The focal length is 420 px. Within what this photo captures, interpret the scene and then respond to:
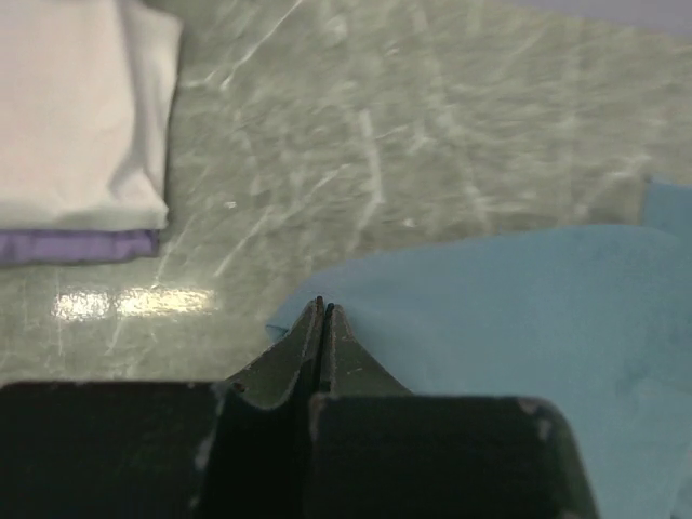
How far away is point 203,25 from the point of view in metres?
0.404

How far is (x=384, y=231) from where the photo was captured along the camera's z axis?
0.425 meters

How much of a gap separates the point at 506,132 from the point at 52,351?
0.500m

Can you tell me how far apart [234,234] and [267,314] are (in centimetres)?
7.8

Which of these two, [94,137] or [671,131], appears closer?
[94,137]

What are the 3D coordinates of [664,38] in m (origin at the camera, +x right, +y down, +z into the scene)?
(0.462, -0.323, 0.606)

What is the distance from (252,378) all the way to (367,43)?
17.99 inches

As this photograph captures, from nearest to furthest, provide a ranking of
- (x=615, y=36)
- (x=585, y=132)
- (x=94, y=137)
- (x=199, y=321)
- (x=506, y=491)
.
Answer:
(x=506, y=491) → (x=94, y=137) → (x=199, y=321) → (x=585, y=132) → (x=615, y=36)

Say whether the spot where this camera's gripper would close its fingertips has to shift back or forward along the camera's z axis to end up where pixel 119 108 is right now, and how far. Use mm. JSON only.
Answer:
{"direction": "forward", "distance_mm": 154}

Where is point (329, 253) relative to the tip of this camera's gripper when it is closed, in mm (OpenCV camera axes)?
(-9, -26, 255)

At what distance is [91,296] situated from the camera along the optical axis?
34.0 cm

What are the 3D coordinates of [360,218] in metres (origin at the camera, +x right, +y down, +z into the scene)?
(0.016, -0.043, 0.419)

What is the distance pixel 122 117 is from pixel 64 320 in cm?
16.5

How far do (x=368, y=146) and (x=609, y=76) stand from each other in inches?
14.78

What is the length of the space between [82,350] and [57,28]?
0.238 metres

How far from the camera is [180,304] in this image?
1.176 feet

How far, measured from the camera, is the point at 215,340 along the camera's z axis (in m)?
0.362

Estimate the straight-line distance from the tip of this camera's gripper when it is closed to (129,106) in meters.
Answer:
0.255

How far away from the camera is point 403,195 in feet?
1.437

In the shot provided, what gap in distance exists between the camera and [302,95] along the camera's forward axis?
1.388 ft

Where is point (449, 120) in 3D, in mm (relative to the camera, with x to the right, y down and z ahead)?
(117, -158, 470)

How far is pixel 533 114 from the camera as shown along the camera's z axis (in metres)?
0.508

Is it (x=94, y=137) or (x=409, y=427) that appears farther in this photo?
(x=94, y=137)

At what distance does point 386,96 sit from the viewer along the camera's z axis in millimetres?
451

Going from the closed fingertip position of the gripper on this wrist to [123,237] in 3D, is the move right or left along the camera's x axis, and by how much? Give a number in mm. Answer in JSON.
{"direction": "left", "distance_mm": 168}

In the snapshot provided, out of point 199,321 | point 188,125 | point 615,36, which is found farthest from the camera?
point 615,36

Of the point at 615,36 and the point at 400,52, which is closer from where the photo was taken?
the point at 400,52
